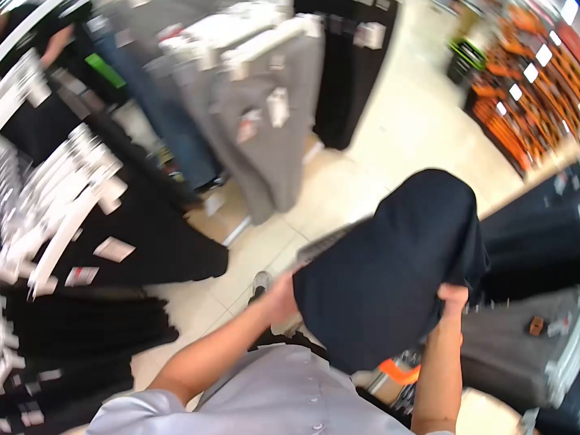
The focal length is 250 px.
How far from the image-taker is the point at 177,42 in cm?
36.9

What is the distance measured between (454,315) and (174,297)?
139.7 centimetres

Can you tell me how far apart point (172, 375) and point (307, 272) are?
27.0cm

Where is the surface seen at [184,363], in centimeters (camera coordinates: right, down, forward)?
(-16.0, 22.9, 31.4)

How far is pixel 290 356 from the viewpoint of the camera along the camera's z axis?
16.80 inches

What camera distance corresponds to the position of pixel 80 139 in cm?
31.6

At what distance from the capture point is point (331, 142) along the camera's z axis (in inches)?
58.07

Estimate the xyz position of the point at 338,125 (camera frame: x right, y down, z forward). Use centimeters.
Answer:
(27.8, -51.1, 131.5)

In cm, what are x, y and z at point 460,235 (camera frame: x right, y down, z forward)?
(19.0, 1.8, 22.6)

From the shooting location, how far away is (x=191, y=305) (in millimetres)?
1263

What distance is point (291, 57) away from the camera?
0.470 metres

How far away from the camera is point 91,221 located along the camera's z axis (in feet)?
3.406

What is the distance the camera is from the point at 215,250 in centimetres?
128.4

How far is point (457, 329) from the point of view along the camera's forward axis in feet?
0.940
